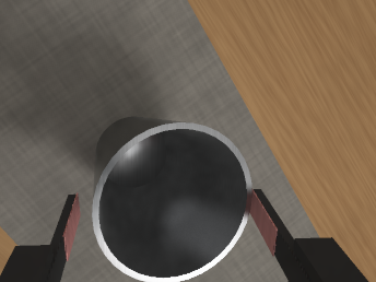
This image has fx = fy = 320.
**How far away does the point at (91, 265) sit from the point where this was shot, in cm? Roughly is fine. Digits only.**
25

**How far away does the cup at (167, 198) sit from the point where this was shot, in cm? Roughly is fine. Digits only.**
22

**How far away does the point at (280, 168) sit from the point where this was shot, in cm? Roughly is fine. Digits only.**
29

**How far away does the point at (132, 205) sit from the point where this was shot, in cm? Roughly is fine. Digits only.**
22

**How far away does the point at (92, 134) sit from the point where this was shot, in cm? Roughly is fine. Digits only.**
22

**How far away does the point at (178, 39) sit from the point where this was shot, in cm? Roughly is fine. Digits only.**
23

